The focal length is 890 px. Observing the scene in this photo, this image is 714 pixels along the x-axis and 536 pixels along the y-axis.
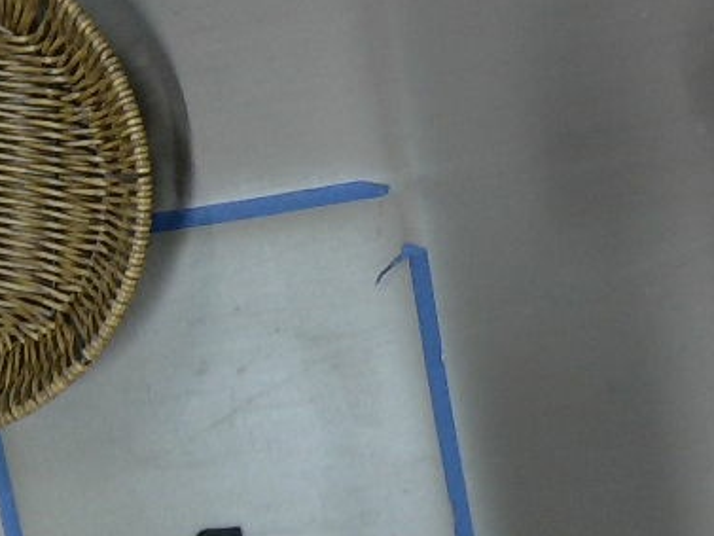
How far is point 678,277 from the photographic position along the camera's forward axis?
42.5cm

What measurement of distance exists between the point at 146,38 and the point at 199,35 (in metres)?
0.026

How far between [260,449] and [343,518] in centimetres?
5.6

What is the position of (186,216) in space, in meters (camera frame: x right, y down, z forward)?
(-0.084, -0.025, 0.449)

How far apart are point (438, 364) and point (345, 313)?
5.3 centimetres

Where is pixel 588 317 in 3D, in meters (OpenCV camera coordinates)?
(0.115, 0.025, 0.433)

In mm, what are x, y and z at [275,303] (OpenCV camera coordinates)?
(-41, 18, 451)

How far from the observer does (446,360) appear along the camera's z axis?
0.444 m

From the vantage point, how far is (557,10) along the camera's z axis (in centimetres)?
41.4

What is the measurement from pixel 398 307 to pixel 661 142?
152 millimetres

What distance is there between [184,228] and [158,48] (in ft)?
0.290

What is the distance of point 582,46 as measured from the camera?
1.362 feet

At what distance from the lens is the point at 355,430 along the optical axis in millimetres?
455

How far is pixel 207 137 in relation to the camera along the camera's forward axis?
44.3 centimetres

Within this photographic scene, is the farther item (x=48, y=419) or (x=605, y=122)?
(x=48, y=419)

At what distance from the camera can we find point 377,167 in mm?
435

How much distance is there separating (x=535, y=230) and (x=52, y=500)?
288 mm

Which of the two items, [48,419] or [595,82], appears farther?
[48,419]

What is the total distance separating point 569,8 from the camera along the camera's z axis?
1.355 feet

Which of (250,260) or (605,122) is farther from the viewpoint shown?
(250,260)

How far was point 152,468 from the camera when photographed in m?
0.471
